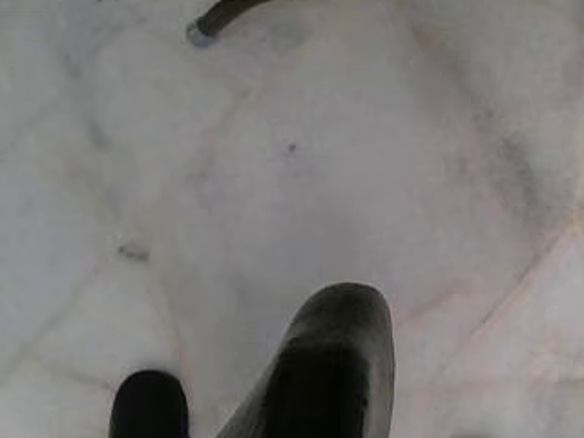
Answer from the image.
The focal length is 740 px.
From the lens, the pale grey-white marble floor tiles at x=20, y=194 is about 768 mm away.
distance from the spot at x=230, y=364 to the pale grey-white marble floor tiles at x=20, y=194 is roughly 276 mm
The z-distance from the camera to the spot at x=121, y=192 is 741 mm.
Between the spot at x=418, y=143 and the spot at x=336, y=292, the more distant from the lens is the spot at x=418, y=143.
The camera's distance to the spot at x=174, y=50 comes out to 761 mm.
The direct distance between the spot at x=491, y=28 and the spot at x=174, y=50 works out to 312 mm.
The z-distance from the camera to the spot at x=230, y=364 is 677 mm.
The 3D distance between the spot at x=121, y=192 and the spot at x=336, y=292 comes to 671 mm.
